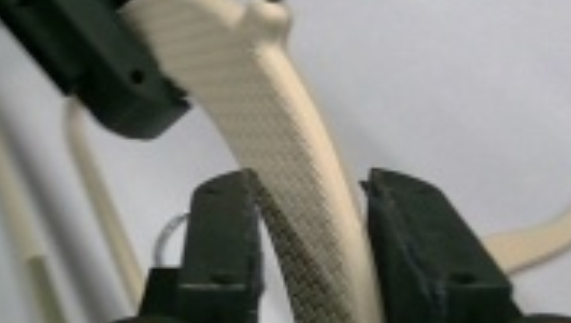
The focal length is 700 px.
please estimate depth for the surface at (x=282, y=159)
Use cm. 9.7
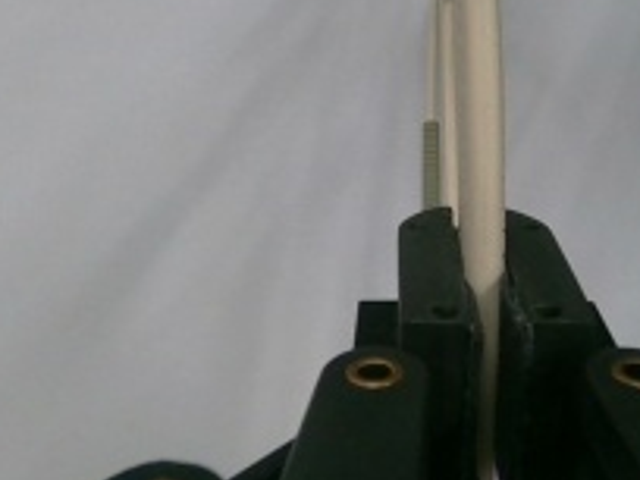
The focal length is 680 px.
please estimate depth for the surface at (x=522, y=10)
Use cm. 31.6
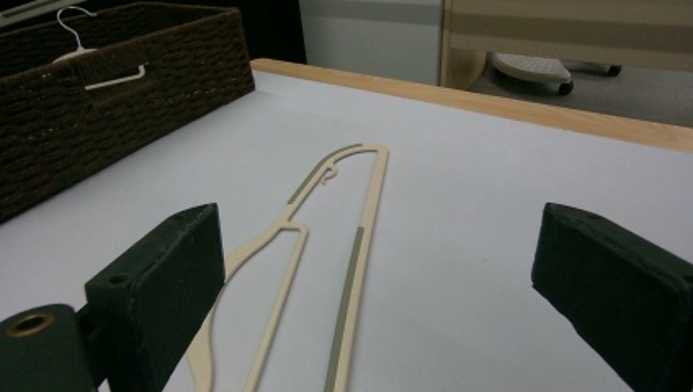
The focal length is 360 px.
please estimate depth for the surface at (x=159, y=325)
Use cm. 6.7
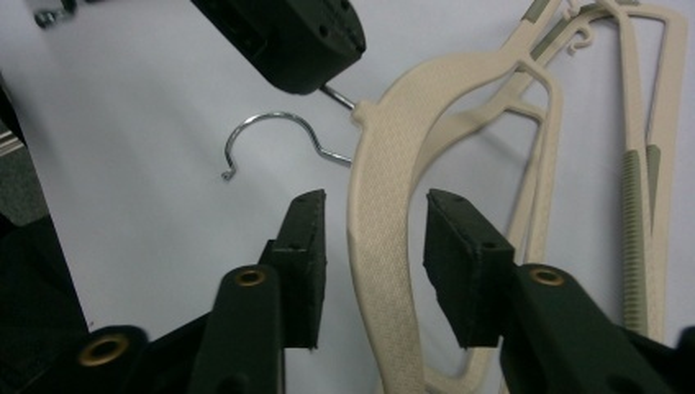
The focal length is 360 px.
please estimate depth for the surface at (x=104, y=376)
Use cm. 5.2
